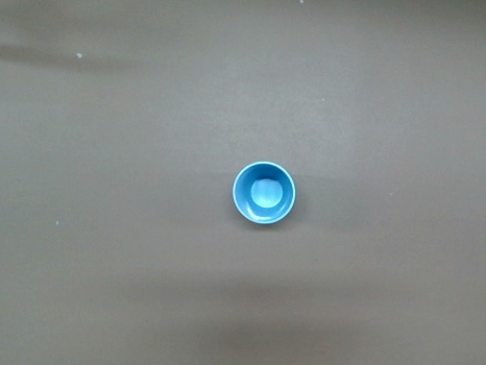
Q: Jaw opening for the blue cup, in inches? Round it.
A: The blue cup: about 4 in.
